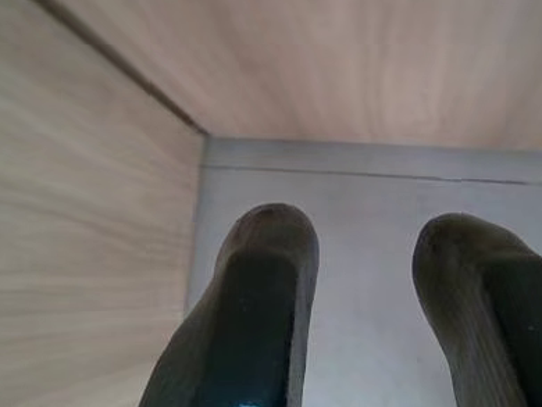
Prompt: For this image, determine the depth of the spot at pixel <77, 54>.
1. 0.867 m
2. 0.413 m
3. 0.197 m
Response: 2.

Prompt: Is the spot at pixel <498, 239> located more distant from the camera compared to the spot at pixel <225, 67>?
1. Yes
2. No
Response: 2.

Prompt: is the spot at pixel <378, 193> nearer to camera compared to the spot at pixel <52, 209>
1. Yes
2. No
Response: 2.

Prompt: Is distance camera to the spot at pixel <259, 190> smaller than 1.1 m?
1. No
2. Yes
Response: 2.

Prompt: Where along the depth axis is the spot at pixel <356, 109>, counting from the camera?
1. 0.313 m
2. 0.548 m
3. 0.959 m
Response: 2.

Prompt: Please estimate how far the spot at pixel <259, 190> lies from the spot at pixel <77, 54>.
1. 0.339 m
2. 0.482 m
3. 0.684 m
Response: 1.

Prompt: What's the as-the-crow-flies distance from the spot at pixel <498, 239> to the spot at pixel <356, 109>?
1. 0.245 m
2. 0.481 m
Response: 2.

